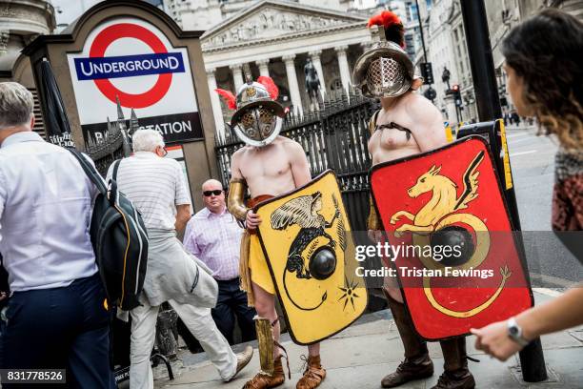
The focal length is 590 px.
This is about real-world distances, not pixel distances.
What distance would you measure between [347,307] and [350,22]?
68404mm

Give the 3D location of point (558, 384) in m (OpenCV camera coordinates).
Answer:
(1.34, 0.95, 2.96)

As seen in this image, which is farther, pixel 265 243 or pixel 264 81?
pixel 264 81

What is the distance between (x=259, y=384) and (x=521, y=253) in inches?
71.7

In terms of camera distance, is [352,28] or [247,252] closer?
[247,252]

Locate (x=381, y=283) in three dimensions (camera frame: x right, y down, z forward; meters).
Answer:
(0.59, 0.58, 3.85)

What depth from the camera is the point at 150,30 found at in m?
7.35

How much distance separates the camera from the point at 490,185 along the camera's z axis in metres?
2.87

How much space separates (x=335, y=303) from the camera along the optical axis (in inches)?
138

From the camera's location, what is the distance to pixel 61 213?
241 cm

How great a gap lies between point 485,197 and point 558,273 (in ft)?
9.00

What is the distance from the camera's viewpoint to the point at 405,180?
294 cm

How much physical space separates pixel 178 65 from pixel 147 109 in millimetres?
709

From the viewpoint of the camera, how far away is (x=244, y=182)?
13.1 ft

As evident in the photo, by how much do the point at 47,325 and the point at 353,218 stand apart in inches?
158

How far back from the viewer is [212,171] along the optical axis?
784 cm

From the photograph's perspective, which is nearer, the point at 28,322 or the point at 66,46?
the point at 28,322

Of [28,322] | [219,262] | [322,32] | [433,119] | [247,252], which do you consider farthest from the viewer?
[322,32]

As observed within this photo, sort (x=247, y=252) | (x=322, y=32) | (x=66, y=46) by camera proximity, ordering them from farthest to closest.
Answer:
(x=322, y=32) → (x=66, y=46) → (x=247, y=252)

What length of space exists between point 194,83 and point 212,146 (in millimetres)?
843

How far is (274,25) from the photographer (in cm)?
6794

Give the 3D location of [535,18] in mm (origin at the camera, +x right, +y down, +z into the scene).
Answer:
(618, -445, 1495)

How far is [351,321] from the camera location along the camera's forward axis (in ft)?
11.5
